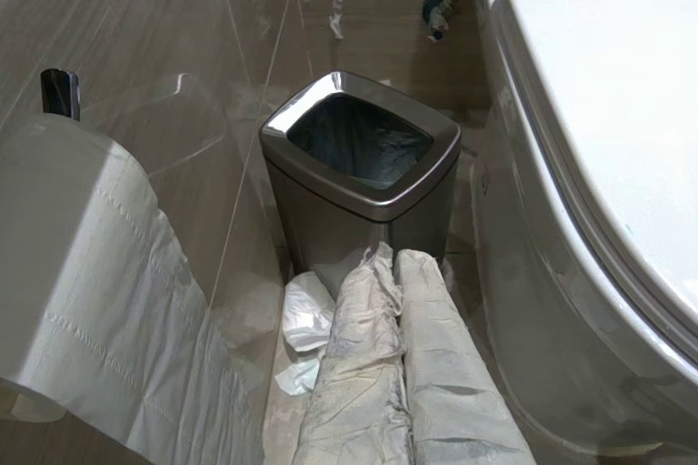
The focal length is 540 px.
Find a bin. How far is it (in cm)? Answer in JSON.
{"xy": [359, 145], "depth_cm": 75.1}
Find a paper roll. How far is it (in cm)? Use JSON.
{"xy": [52, 305], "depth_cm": 18.3}
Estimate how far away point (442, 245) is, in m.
0.794
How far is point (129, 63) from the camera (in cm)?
37.9
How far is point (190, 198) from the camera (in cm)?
49.8
